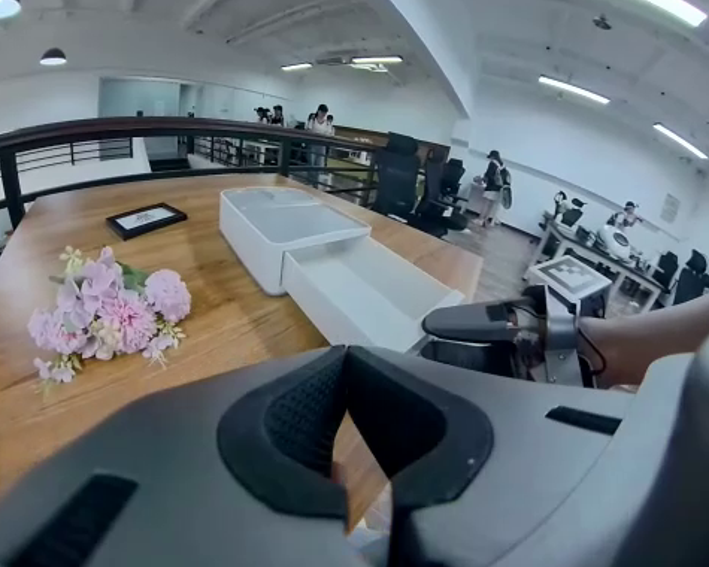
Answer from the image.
Prompt: Determine the distance from the box at [266, 221] to the surface at [284, 42]. Use meters. No need to be exact.
Response: I'd say 6.6 metres.

Prompt: Determine the distance from the surface at [135, 197] to the surface at [487, 242]. Use meters. No need to be exact.
Response: I'd say 4.4 metres.

Prompt: Determine the distance from the surface at [485, 108] to the surface at [527, 233]. Use meters. No need to be exact.
Response: I'd say 3.1 metres.

Prompt: Determine the distance from the surface at [411, 361] to the surface at [197, 133]. Use meters. No need to be exact.
Response: I'd say 1.1 metres.

Prompt: How far away from the viewer does the box at [266, 221] sit? Use meters. No need to be exact.
Response: It's about 0.3 metres away.

Prompt: Along the viewing direction, how far away is the surface at [527, 233]? Use meters. No need to be exact.
Response: About 4.6 metres from the camera.

Prompt: Which lies at a shorter distance from the camera: the surface at [411, 361] or the surface at [487, 242]?
Response: The surface at [411, 361].

